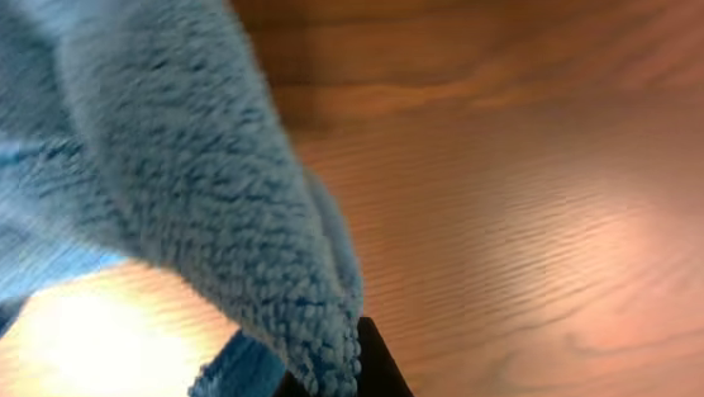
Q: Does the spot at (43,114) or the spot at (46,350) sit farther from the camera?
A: spot at (46,350)
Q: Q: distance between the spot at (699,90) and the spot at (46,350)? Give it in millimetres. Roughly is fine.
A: 436
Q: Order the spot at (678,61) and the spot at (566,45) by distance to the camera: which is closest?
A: spot at (566,45)
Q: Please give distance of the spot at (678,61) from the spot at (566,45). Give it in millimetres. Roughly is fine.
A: 102
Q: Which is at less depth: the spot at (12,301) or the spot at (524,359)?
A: spot at (12,301)
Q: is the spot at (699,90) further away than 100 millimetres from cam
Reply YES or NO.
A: YES.
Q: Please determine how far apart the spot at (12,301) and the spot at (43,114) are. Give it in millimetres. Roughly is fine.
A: 87
